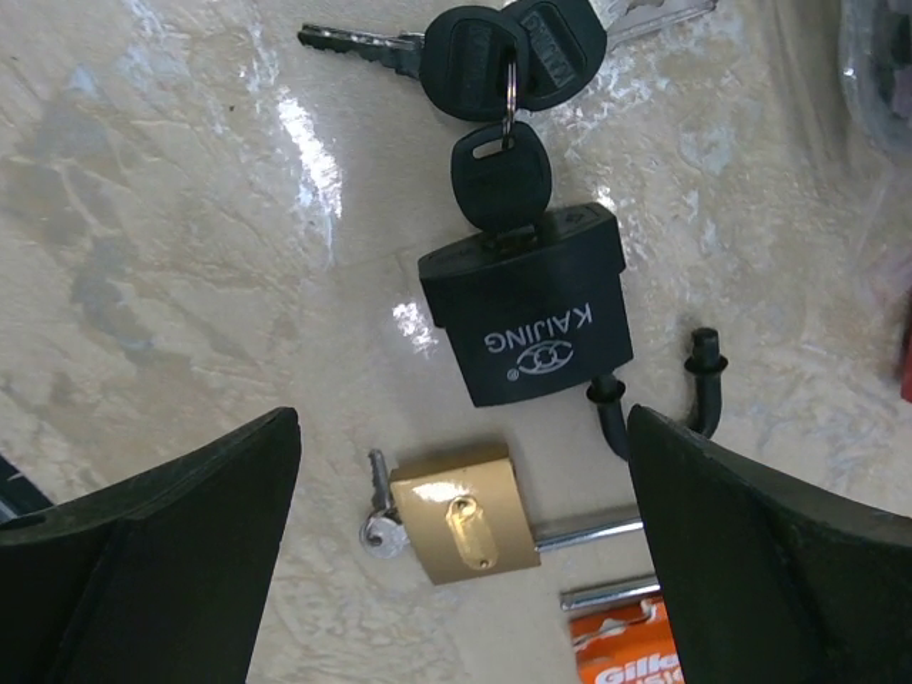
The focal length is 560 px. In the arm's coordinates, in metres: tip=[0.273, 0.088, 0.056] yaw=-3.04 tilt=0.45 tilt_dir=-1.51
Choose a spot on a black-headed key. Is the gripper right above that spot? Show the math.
Black-headed key: pixel (502, 188)
Spot straight below the gripper: (461, 379)
Offset right in the picture ≈ 0.012 m
Offset up in the picture ≈ 0.055 m
Picture right, in the arm's axes = (cos(yaw), sin(yaw)) = (cos(-3.04), sin(-3.04)) = (-0.995, -0.101)
Picture up, in the arm's axes = (-sin(yaw), cos(yaw)) = (0.101, -0.995)
Move = offset right × picture right + offset up × picture up = 0.012 × (-0.995, -0.101) + 0.055 × (0.101, -0.995) = (-0.006, -0.056) m
New position = tip + move = (0.273, 0.088) + (-0.006, -0.056) = (0.267, 0.032) m
Distance to move = √((-0.006)² + (-0.056)²) = 0.056 m
Lined up (within 0.02 m)? 0.056 ≥ 0.02, so no
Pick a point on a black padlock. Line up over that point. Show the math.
Black padlock: pixel (527, 299)
Spot straight below the gripper: (461, 379)
Offset right in the picture ≈ 0.018 m
Offset up in the picture ≈ 0.027 m
Picture right, in the arm's axes = (cos(yaw), sin(yaw)) = (cos(-3.04), sin(-3.04)) = (-0.995, -0.101)
Picture up, in the arm's axes = (-sin(yaw), cos(yaw)) = (0.101, -0.995)
Move = offset right × picture right + offset up × picture up = 0.018 × (-0.995, -0.101) + 0.027 × (0.101, -0.995) = (-0.015, -0.029) m
New position = tip + move = (0.273, 0.088) + (-0.015, -0.029) = (0.258, 0.059) m
Distance to move = √((-0.015)² + (-0.029)²) = 0.033 m
Lined up already (within 0.02 m)? 0.033 ≥ 0.02, so no
